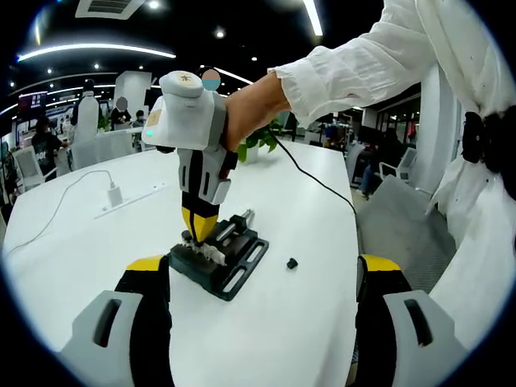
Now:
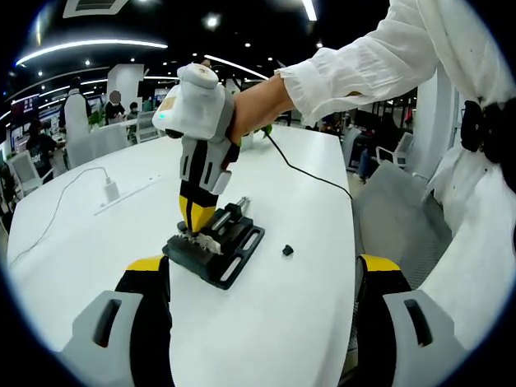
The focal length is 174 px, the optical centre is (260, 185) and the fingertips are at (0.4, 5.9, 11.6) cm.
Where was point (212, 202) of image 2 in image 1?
[213, 213]
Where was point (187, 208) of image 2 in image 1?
[190, 219]
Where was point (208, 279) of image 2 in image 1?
[211, 290]
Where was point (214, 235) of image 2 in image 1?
[218, 246]
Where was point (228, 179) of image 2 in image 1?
[227, 188]
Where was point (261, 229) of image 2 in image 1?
[265, 242]
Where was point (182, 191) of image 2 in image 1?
[183, 202]
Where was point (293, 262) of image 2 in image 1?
[297, 275]
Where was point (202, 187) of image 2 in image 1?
[201, 198]
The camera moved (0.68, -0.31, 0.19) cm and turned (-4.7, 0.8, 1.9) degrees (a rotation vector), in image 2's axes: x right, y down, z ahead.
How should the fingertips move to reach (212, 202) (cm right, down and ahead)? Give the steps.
Same point in image 1: (213, 213)
Lens distortion: small
Corrected for the turn = (213, 213) rotated by (4.7, -0.8, -1.9) degrees = (212, 200)
Shift in y = 200 − 202 = -2 px, too small to triangulate
Depth by eye ≈ 21.3 cm
Right of the camera ≈ -6.0 cm
Down from the camera ≈ 2.2 cm
Offset = (right, down, depth) − fingertips = (-6.0, 2.2, 21.3) − (0.4, 5.9, 11.6) = (-6.4, -3.7, 9.7) cm
Would the fingertips close on that exact spot? no
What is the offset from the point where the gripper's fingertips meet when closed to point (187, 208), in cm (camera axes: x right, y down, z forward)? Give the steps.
Same point in image 1: (190, 219)
Lens distortion: small
Corrected for the turn = (190, 219) rotated by (4.7, -0.8, -1.9) degrees = (189, 207)
Shift in x = 189 − 187 = 2 px, too small to triangulate
Depth by eye ≈ 22.4 cm
Right of the camera ≈ -10.1 cm
Down from the camera ≈ 3.3 cm
Offset = (right, down, depth) − fingertips = (-10.1, 3.3, 22.4) − (0.4, 5.9, 11.6) = (-10.5, -2.6, 10.8) cm
Would the fingertips close on that exact spot? no
